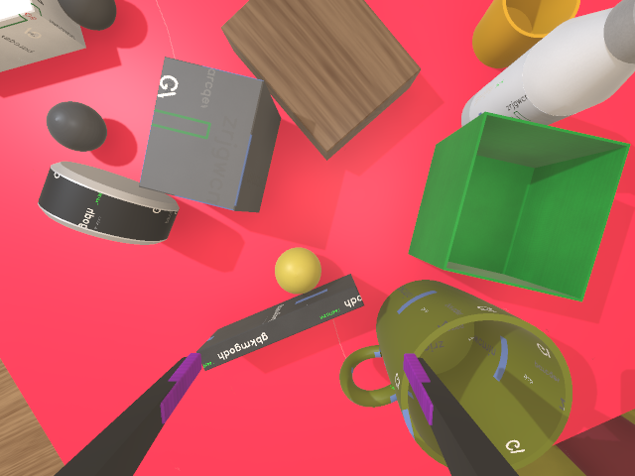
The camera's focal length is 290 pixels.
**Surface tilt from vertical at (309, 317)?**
90 deg

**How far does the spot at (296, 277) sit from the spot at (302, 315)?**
3.0cm

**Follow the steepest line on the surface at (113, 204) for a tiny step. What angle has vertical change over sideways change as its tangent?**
34 deg

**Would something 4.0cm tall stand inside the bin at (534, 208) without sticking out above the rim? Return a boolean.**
true

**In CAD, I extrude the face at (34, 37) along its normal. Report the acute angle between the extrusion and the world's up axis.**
90 deg

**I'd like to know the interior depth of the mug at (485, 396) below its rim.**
9.6cm

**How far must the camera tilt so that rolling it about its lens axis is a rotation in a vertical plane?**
86 deg

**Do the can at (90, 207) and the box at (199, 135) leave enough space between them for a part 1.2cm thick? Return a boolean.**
false

